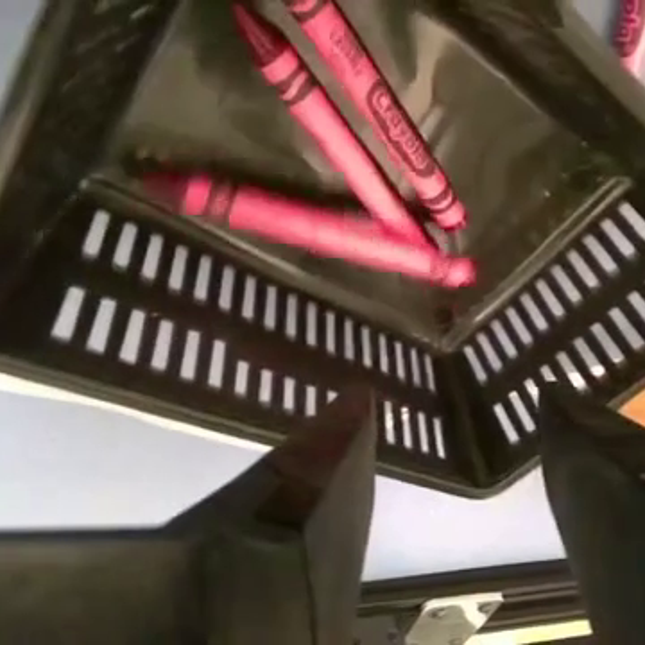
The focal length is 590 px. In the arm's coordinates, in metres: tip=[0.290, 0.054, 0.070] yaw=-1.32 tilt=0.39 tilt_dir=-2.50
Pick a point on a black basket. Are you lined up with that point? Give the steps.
Black basket: pixel (276, 341)
Going straight down, the gripper lands at: (399, 227)
Error right in the picture ~ -0.036 m
Error up in the picture ~ -0.024 m
Picture right, in the arm's axes = (cos(yaw), sin(yaw)) = (cos(-1.32), sin(-1.32)) = (0.248, -0.969)
Picture up, in the arm's axes = (-sin(yaw), cos(yaw)) = (0.969, 0.248)
Move = error right * picture right + error up * picture up = -0.036 * (0.248, -0.969) + (-0.024) * (0.969, 0.248) = (-0.032, 0.029) m
Goal = tip + move = (0.290, 0.054) + (-0.032, 0.029) = (0.258, 0.083) m
Distance to move = sqrt((-0.032)**2 + 0.029**2) = 0.043 m
Lined up (within 0.02 m)? 0.043 >= 0.02, so no
